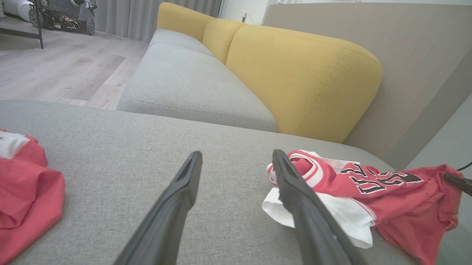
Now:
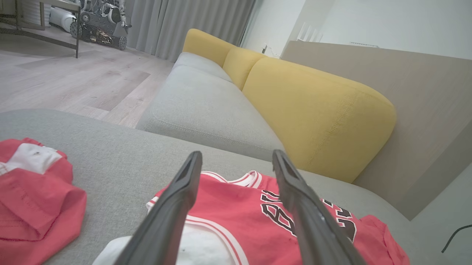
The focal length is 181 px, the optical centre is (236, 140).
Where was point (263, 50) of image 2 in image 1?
[243, 19]
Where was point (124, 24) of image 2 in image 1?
[88, 5]
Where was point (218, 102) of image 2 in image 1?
[200, 76]
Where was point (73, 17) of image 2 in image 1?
[31, 4]
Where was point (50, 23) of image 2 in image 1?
[5, 13]
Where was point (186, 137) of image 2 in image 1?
[171, 115]
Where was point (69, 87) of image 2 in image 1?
[40, 80]
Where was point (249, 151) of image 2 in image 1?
[238, 123]
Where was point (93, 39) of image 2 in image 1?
[58, 26]
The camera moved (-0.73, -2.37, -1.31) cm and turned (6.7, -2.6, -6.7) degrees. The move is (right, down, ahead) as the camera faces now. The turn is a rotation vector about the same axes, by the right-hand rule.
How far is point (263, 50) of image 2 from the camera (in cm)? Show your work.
Match in image 1: (243, 19)
Lens distortion: small
With the camera's turn undone = (243, 19) rotated by (-6.7, 2.6, 6.7) degrees = (263, 49)
Parallax in y = 49 − 50 = -1 px, too small to triangulate
Depth by eye ≈ 224.4 cm
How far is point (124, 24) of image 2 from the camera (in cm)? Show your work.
Match in image 1: (88, 5)
Lens distortion: too large to triangulate
Depth by eye ≈ 255.2 cm
